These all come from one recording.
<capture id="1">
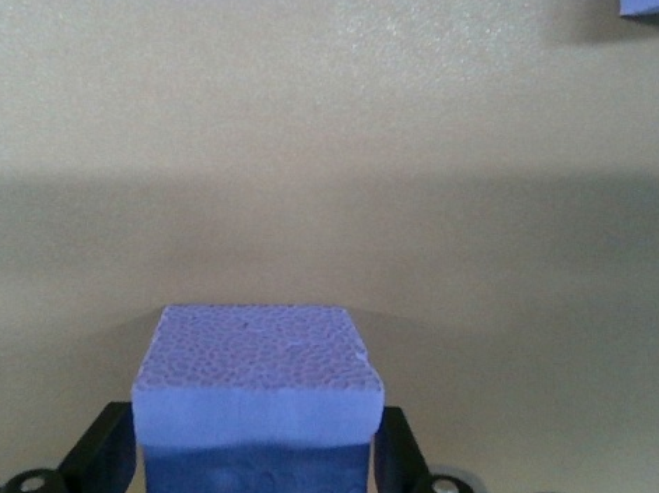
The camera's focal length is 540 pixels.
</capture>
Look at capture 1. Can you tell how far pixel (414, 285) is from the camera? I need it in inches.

7.2

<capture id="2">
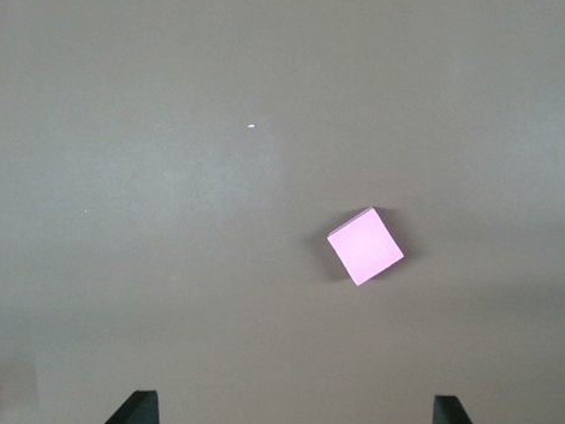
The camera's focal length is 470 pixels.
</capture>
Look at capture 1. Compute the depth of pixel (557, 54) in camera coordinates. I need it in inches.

6.8

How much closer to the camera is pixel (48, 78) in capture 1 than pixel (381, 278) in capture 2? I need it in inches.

15.6

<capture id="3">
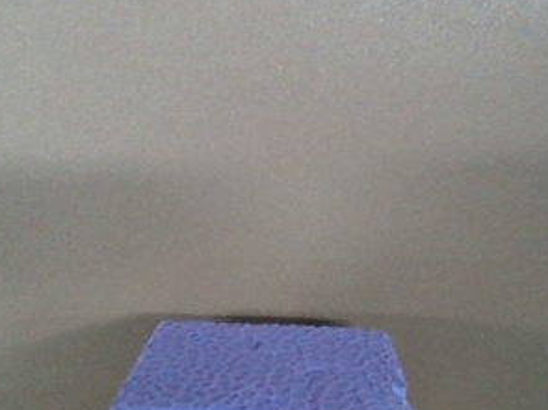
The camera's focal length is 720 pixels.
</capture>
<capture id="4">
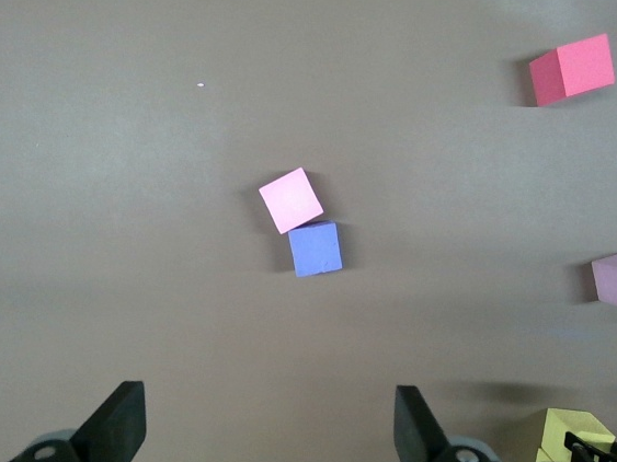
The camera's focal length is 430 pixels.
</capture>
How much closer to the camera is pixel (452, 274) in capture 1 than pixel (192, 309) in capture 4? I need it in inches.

16.0

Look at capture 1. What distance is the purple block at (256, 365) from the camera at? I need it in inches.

5.2

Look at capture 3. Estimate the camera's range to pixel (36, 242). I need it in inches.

8.0

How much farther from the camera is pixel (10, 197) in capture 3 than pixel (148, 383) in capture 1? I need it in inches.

3.3

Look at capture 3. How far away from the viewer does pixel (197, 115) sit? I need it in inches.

7.8

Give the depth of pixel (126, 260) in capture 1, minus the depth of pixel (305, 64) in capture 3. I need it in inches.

-1.1

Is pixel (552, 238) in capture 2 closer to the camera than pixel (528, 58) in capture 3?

Nope

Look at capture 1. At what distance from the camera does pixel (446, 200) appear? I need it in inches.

7.0

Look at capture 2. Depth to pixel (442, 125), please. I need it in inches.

20.9

